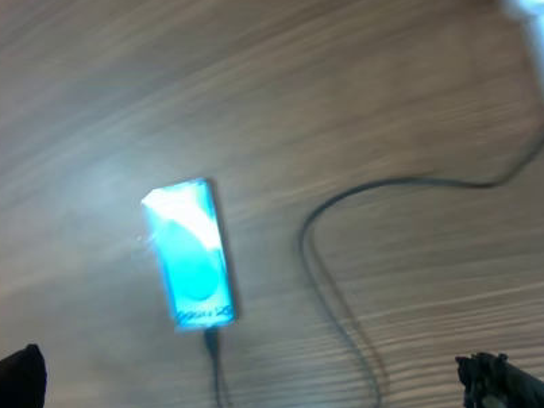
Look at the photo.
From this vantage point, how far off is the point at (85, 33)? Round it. 48 cm
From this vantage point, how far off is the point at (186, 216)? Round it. 45 cm
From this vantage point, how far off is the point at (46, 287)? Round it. 52 cm
